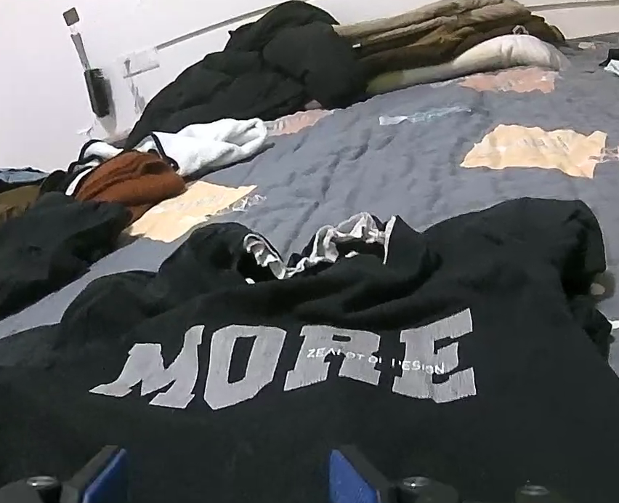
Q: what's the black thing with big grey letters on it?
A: a black top, like a sweatshirt
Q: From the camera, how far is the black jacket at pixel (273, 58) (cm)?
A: 133.2cm
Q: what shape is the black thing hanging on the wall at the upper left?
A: long and narrow
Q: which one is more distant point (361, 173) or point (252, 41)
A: point (252, 41)
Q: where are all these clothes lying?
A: they're spread out on a bed with a grey patterned cover.
